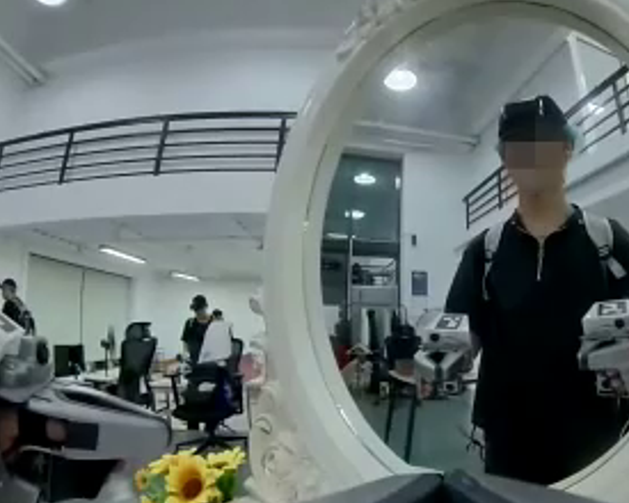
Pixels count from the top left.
Prompt: Is the camera more than 10 metres away from the point at column 261, row 168? Yes or no?
Response: No.

Prompt: Does the point at column 163, row 195 lie beyond 9 metres of the camera? Yes or no?
Response: No.

Prompt: Would you say the point at column 225, row 494 sits under 0.3 metres away from the camera? Yes or no?
Response: No.

Prompt: So how far is the point at column 273, row 410 from the point at column 261, row 168? No need to be exact.
Response: 4.1 metres.

Prompt: Which is the closer of the two, the point at column 275, row 56 or the point at column 273, row 410?
Response: The point at column 273, row 410.

Prompt: Please tell me the depth of the point at column 250, row 158 as seen from the camera. No need to be exact.
Response: 4.3 metres.

